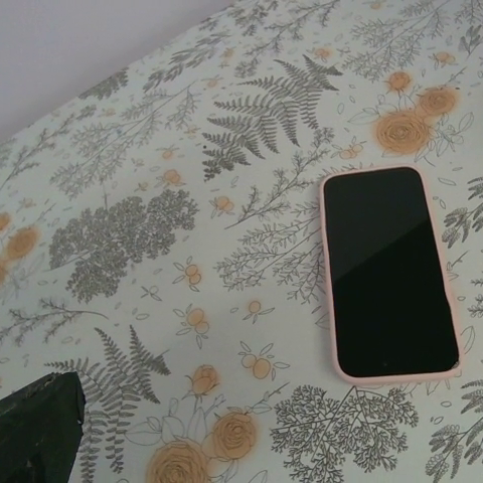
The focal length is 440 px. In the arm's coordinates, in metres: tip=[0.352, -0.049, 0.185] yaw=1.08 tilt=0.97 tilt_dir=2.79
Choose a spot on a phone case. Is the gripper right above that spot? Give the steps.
Phone case: pixel (410, 377)
Where the gripper would land: (349, 454)
Offset right in the image ≈ 0.038 m
Offset up in the image ≈ 0.040 m
Image right, in the arm's axes = (cos(yaw), sin(yaw)) = (cos(1.08), sin(1.08)) = (0.471, 0.882)
Image up, in the arm's axes = (-sin(yaw), cos(yaw)) = (-0.882, 0.471)
Move = offset right * image right + offset up * image up = 0.038 * (0.471, 0.882) + 0.040 * (-0.882, 0.471) = (-0.017, 0.052) m
Target = tip + move = (0.352, -0.049) + (-0.017, 0.052) = (0.335, 0.003) m
Length of the move = sqrt((-0.017)^2 + 0.052^2) = 0.055 m
Lined up (within 0.02 m)? 0.055 >= 0.02, so no
